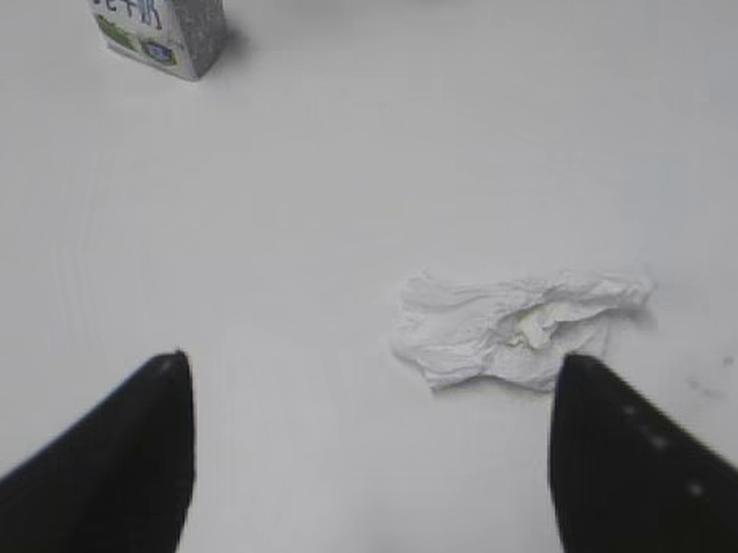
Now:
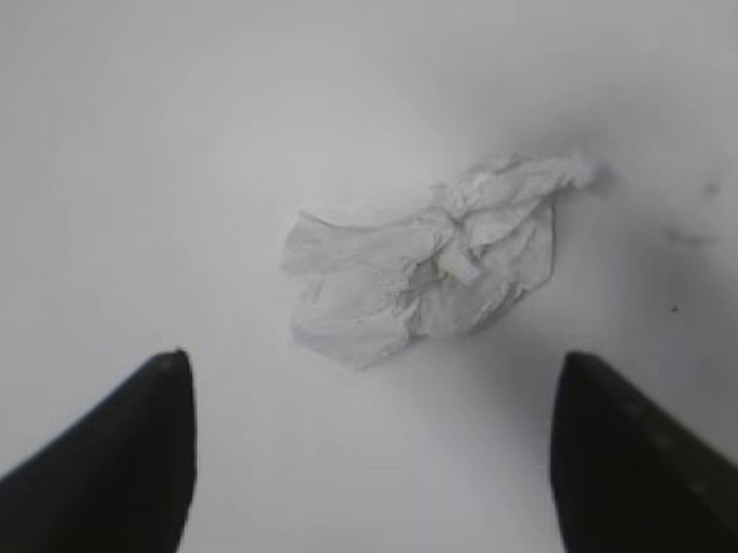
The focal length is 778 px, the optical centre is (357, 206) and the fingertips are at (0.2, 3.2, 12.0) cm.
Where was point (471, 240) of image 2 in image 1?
[547, 320]
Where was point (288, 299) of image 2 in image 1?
[393, 328]
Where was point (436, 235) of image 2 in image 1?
[526, 297]
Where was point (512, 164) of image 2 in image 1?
[592, 271]
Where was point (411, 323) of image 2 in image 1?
[485, 360]
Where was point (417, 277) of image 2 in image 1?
[502, 326]
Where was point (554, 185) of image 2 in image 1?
[621, 290]
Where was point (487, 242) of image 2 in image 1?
[562, 320]
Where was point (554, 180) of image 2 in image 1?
[622, 287]
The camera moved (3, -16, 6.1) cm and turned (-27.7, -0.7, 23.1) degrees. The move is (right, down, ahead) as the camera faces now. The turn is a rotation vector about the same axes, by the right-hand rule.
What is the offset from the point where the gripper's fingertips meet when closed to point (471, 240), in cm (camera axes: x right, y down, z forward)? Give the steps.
Same point in image 1: (547, 320)
Lens distortion: small
Corrected for the turn = (547, 320) rotated by (27.7, 0.7, -23.1) degrees = (523, -153)
Parallax in y = -153 − 240 = -393 px
Pixels from centre = -153 − 206 = -359 px
Depth = (focal length × move down − pixels from centre × move ahead) / parallax = (778 × (-16) − (-359) × 6.1) / (-393) = (-12448 − (-2189.9)) / (-393) = -10258.1 / (-393) = 26.1 cm
Right of the camera = (x − centre x) × depth / focal length = (471 − 357) × 26.1 / 778 = 3.8 cm
Down from the camera = (y − centre y) × depth / focal length = (240 − 206) × 26.1 / 778 = 1.1 cm
From the fingertips = (right, down, depth) − fingertips = (3.8, 1.1, 26.1) − (0.2, 3.2, 12.0) = (3.6, -2.1, 14.1) cm
Between the fingers? no
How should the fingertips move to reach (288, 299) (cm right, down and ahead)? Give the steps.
Same point in image 1: (393, 328)
Lens distortion: small
Corrected for the turn = (393, 328) rotated by (27.7, 0.7, -23.1) degrees = (373, -76)
Parallax in y = -76 − 299 = -375 px
Pixels from centre = -76 − 206 = -282 px
Depth = (focal length × move down − pixels from centre × move ahead) / parallax = (778 × (-16) − (-282) × 6.1) / (-375) = (-12448 − (-1720.2)) / (-375) = -10727.8 / (-375) = 28.6 cm
Right of the camera = (x − centre x) × depth / focal length = (288 − 357) × 28.6 / 778 = -2.5 cm
Down from the camera = (y − centre y) × depth / focal length = (299 − 206) × 28.6 / 778 = 3.4 cm
From the fingertips = (right, down, depth) − fingertips = (-2.5, 3.4, 28.6) − (0.2, 3.2, 12.0) = (-2.7, 0.2, 16.6) cm
Between the fingers? no
